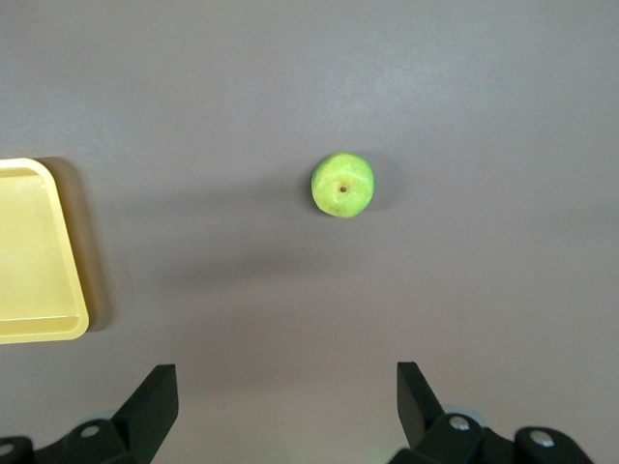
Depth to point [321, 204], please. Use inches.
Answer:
17.6 inches
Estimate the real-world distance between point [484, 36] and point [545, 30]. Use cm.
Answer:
7.2 centimetres
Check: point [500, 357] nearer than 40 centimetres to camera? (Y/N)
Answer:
N
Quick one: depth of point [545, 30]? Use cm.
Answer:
44.3 centimetres
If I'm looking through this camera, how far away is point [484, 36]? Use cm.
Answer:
44.8 centimetres
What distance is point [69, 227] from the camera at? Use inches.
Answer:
20.9 inches
